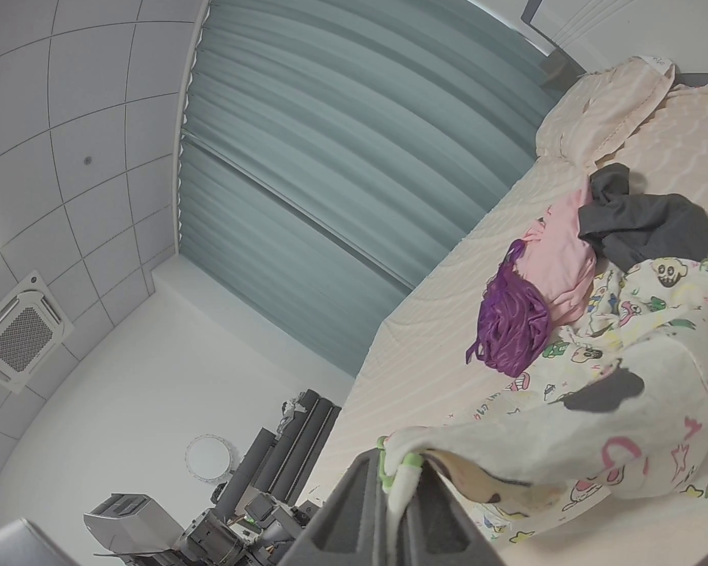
The distance from the camera to pixel <281, 116> is 1.7 meters.
The straight-line distance between pixel <365, 252> and pixel <168, 475> is 2.9 meters.
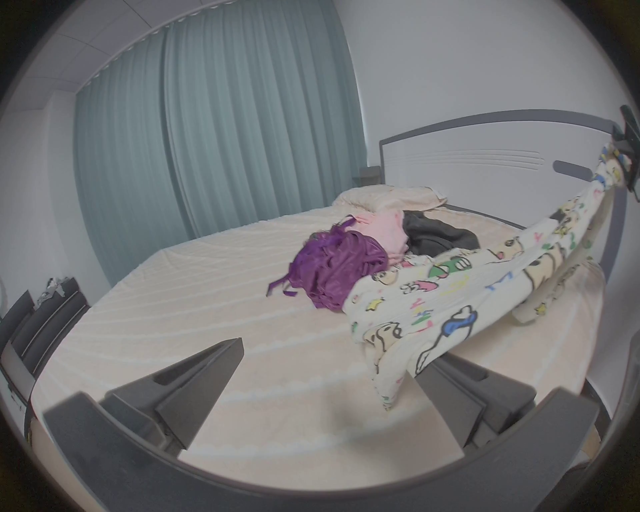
The distance from the camera to pixel <359, 190> is 1.1 meters.
The straight-line distance between pixel <352, 168> and pixel <225, 256> is 1.4 meters.
